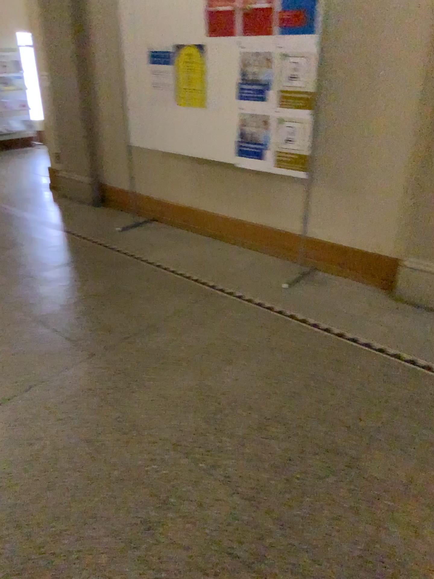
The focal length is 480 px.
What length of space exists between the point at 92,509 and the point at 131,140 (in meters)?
3.30

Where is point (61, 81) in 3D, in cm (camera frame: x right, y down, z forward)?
(-158, -205, 487)

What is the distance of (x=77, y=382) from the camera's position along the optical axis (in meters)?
2.37

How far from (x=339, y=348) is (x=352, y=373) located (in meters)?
0.23

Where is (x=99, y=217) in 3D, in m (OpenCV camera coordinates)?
(-1.18, -0.67, 4.83)

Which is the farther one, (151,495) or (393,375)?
(393,375)

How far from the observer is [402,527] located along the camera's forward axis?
164 cm

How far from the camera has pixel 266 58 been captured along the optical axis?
3096mm

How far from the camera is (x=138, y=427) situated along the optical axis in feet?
6.82

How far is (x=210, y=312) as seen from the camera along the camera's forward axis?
3.02 m

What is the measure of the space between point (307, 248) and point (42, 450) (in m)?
2.42

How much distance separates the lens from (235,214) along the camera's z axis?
160 inches

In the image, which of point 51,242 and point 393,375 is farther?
point 51,242

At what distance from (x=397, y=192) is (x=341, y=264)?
0.66 m

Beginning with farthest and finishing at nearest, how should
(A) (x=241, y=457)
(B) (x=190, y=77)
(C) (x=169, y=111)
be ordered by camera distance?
(C) (x=169, y=111) → (B) (x=190, y=77) → (A) (x=241, y=457)

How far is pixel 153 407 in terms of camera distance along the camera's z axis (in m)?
2.20

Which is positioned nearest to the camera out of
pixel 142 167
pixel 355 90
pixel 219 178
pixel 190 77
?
pixel 355 90

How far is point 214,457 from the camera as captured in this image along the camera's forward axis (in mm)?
1925

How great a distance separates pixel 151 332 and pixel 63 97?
326 cm

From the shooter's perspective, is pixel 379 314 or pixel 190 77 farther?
pixel 190 77

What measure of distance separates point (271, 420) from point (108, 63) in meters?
3.71

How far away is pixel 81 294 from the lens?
10.7 ft

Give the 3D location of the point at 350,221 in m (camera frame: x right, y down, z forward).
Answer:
(0.94, -0.43, 3.37)
